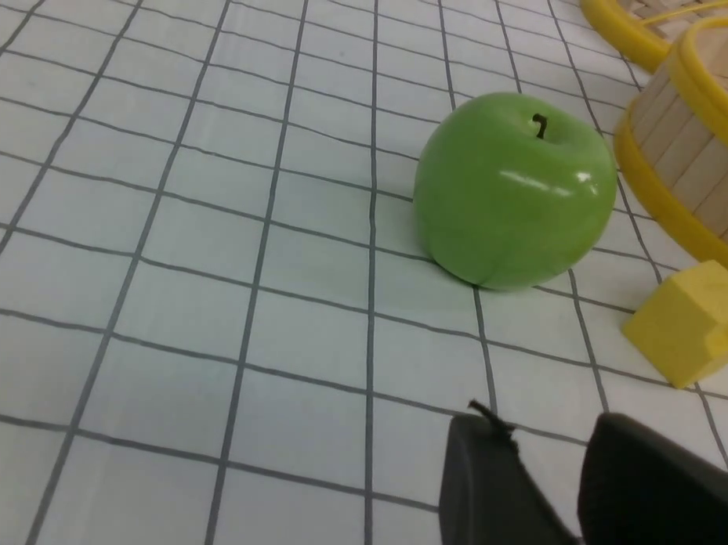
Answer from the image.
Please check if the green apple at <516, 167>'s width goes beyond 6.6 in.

no

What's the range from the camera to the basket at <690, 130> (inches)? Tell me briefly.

Roughly 14.3 in from the viewpoint.

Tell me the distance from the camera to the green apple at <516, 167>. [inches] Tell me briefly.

It's roughly 10.6 in from the lens.

